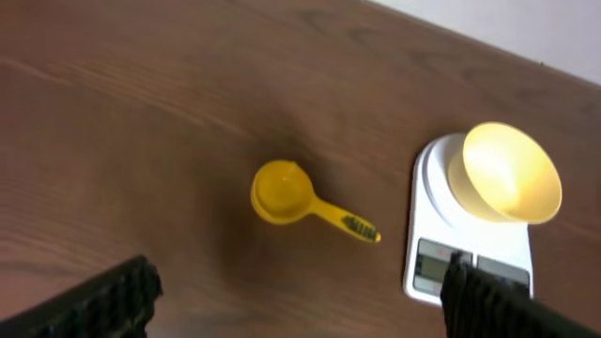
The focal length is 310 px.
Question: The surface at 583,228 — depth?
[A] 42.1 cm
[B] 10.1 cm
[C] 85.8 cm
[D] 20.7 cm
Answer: A

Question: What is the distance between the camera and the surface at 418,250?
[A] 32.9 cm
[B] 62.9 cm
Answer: A

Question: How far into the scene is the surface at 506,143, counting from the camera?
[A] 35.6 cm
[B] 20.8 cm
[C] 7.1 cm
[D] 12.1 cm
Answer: A

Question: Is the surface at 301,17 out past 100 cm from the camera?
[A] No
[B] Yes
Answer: A

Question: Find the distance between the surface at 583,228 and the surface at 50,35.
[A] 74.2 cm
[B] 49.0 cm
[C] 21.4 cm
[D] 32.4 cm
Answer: A

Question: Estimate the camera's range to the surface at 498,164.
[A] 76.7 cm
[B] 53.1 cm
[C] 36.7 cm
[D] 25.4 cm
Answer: C

